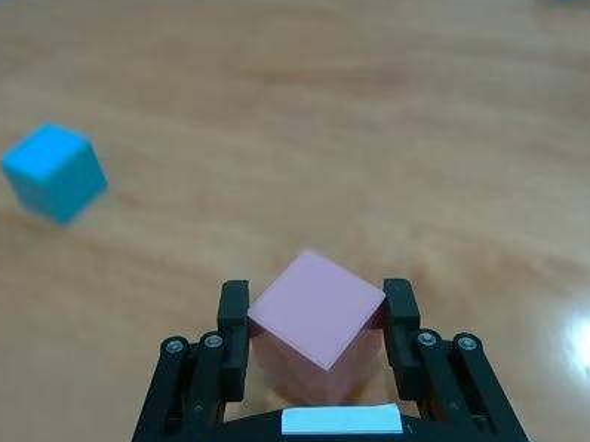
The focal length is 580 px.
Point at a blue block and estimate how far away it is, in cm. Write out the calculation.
Position in the image: (52, 169)
Edge pixels: (29, 137), (83, 208)
Apparent size = sqrt((83 - 29)**2 + (208 - 137)**2) = 89 px
Physical size ~ 4.1 cm
Depth = focal length * physical size / apparent size = 580 * 4.1 / 89 = 26.7 cm
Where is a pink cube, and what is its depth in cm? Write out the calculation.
Position in the image: (319, 337)
Edge pixels: (281, 383), (349, 271)
Apparent size = sqrt((349 - 281)**2 + (383 - 271)**2) = 131 px
Physical size ~ 4.0 cm
Depth = focal length * physical size / apparent size = 580 * 4.0 / 131 = 17.7 cm
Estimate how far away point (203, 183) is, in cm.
27.8
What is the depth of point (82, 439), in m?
0.190
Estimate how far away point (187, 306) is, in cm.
22.5
